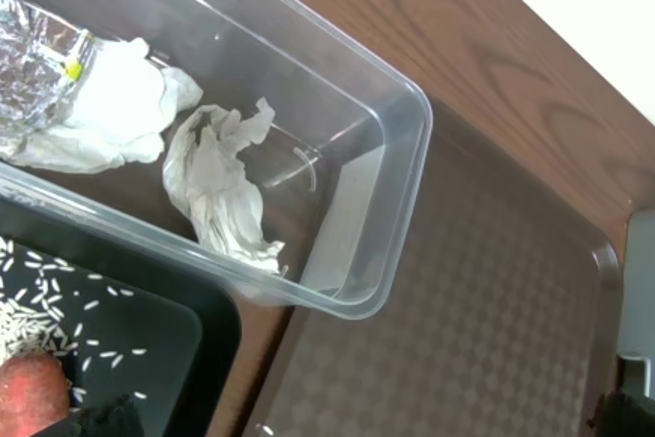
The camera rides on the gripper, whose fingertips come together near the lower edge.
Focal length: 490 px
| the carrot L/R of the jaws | left |
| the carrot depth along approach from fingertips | 88 mm |
